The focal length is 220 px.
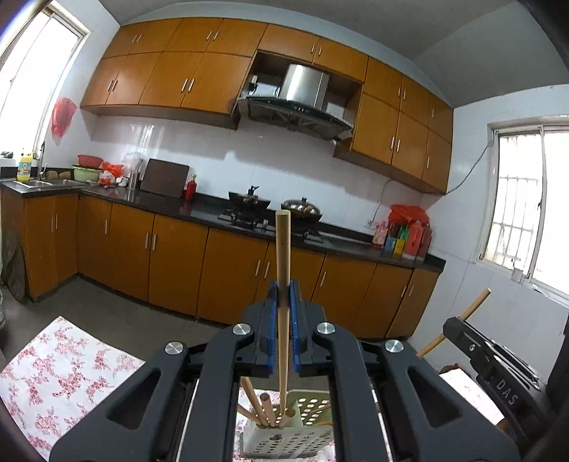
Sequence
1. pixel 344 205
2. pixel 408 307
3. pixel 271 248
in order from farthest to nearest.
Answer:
1. pixel 344 205
2. pixel 408 307
3. pixel 271 248

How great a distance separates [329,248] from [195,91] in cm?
149.8

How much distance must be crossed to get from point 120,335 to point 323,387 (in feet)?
4.213

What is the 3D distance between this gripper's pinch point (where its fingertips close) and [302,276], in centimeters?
132.4

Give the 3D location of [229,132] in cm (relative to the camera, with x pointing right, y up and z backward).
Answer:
(-47.3, 85.9, -173.7)

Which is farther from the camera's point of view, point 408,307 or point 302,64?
point 408,307

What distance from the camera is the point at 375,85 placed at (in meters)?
1.437

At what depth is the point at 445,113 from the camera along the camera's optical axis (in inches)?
61.24

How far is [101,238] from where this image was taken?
118.6 centimetres

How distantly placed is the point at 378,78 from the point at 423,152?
771 mm

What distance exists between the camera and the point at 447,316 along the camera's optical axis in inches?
54.19

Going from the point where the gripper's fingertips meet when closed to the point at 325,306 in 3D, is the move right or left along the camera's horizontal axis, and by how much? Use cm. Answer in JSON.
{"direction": "right", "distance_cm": 30.2}

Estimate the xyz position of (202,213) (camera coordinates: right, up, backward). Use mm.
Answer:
(-550, 116, -1414)

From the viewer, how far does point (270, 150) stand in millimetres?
1807

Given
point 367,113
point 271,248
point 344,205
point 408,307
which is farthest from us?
point 344,205

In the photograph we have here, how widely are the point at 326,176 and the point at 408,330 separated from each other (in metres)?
1.657

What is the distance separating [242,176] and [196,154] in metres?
0.467

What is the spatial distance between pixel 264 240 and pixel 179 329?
33.72 inches

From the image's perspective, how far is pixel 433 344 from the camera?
5.50 inches

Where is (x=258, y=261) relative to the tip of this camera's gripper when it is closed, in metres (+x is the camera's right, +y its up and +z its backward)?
(-0.162, -0.154, -1.235)

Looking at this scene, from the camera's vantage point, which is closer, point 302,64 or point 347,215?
point 302,64

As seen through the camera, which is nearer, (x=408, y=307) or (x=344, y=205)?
(x=408, y=307)

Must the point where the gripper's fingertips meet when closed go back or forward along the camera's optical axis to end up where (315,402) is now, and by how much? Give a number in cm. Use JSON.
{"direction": "forward", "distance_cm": 11.3}

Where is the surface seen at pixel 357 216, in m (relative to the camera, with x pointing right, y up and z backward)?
(0.702, 0.133, -2.006)

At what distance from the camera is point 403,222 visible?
6.131ft

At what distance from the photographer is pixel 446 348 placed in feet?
4.119

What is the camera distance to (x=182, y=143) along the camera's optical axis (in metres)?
1.698
